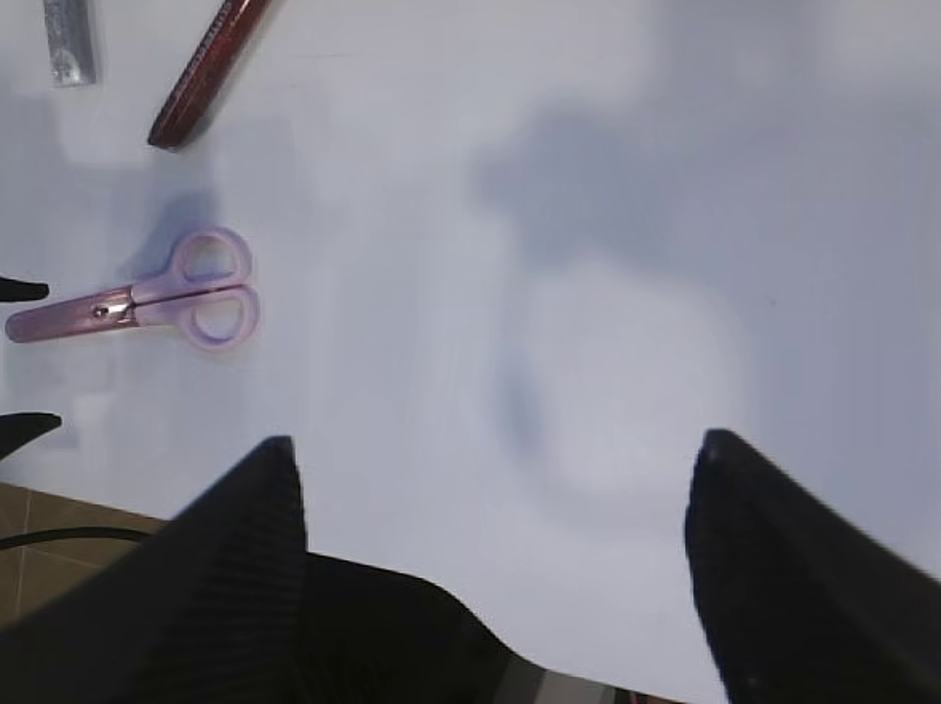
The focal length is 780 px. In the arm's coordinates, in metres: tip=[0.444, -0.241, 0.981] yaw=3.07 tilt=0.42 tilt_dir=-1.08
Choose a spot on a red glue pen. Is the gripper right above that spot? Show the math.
Red glue pen: at (226, 42)
Going straight down, the gripper lands at: (594, 318)
Gap right in the picture ≈ -0.155 m
Gap up in the picture ≈ 0.114 m
Picture right, in the arm's axes = (cos(yaw), sin(yaw)) = (cos(3.07), sin(3.07)) = (-0.997, 0.072)
Picture up, in the arm's axes = (-sin(yaw), cos(yaw)) = (-0.072, -0.997)
Move = gap right · picture right + gap up · picture up = -0.155 · (-0.997, 0.072) + 0.114 · (-0.072, -0.997) = (0.146, -0.125) m
Target = tip + move = (0.444, -0.241) + (0.146, -0.125) = (0.590, -0.366) m
Distance to move = √(0.146² + (-0.125)²) = 0.192 m
Lined up (within 0.02 m)? 0.192 ≥ 0.02, so no
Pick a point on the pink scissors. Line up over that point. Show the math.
Pink scissors: at (136, 302)
Going straight down, the gripper lands at: (594, 318)
Gap right in the picture ≈ -0.203 m
Gap up in the picture ≈ 0.004 m
Picture right, in the arm's axes = (cos(yaw), sin(yaw)) = (cos(3.07), sin(3.07)) = (-0.997, 0.072)
Picture up, in the arm's axes = (-sin(yaw), cos(yaw)) = (-0.072, -0.997)
Move = gap right · picture right + gap up · picture up = -0.203 · (-0.997, 0.072) + 0.004 · (-0.072, -0.997) = (0.202, -0.019) m
Target = tip + move = (0.444, -0.241) + (0.202, -0.019) = (0.646, -0.260) m
Distance to move = √(0.202² + (-0.019)²) = 0.203 m
Lined up before the move (within 0.02 m)? 0.203 ≥ 0.02, so no
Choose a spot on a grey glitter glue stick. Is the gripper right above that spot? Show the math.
Grey glitter glue stick: at (64, 10)
Going straight down, the gripper lands at: (594, 318)
Gap right in the picture ≈ -0.234 m
Gap up in the picture ≈ 0.133 m
Picture right, in the arm's axes = (cos(yaw), sin(yaw)) = (cos(3.07), sin(3.07)) = (-0.997, 0.072)
Picture up, in the arm's axes = (-sin(yaw), cos(yaw)) = (-0.072, -0.997)
Move = gap right · picture right + gap up · picture up = -0.234 · (-0.997, 0.072) + 0.133 · (-0.072, -0.997) = (0.224, -0.149) m
Target = tip + move = (0.444, -0.241) + (0.224, -0.149) = (0.668, -0.390) m
Distance to move = √(0.224² + (-0.149)²) = 0.269 m
Lined up (within 0.02 m)? 0.269 ≥ 0.02, so no
